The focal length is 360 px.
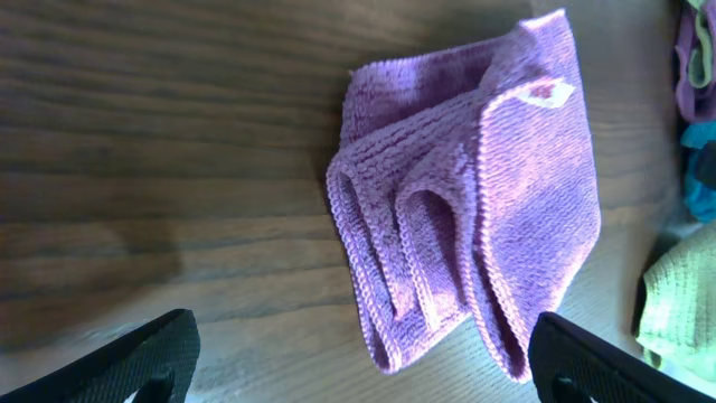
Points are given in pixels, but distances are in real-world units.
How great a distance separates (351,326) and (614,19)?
0.297 m

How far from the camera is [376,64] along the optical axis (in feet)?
0.461

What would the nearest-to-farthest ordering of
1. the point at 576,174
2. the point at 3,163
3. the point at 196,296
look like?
the point at 3,163 < the point at 196,296 < the point at 576,174

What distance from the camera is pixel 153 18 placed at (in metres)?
0.104

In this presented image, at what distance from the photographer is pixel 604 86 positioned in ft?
0.879

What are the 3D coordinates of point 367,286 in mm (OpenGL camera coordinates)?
(3, -32, -140)

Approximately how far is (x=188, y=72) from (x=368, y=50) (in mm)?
70

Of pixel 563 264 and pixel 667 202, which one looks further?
pixel 667 202

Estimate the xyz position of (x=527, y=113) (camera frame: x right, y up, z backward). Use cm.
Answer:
(6.4, 3.4, -14.0)

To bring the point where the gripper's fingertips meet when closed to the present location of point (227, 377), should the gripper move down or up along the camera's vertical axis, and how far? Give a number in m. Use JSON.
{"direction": "down", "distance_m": 0.026}

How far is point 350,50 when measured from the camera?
5.61 inches

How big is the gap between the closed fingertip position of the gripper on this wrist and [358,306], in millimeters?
53

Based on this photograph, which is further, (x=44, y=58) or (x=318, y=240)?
(x=318, y=240)

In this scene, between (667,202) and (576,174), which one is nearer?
(576,174)

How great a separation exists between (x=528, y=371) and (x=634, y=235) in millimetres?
263

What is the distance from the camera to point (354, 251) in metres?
0.138

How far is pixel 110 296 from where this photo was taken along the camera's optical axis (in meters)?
0.102

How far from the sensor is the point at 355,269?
0.140 m

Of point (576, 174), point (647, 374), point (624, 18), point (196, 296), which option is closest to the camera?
point (647, 374)

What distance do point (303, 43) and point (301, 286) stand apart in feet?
0.292

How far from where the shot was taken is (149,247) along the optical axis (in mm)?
107

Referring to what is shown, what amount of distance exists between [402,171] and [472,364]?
5.07 inches

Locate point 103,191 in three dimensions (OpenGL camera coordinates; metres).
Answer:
(-0.071, 0.003, -0.100)

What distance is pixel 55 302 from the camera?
9.5 centimetres

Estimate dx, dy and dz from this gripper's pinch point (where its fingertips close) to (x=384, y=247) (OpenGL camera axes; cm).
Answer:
(1.0, 1.7, -3.9)

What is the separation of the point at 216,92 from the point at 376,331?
0.106 m

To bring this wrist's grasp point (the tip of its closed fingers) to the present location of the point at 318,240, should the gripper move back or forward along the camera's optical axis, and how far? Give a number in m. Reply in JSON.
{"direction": "forward", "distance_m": 0.044}
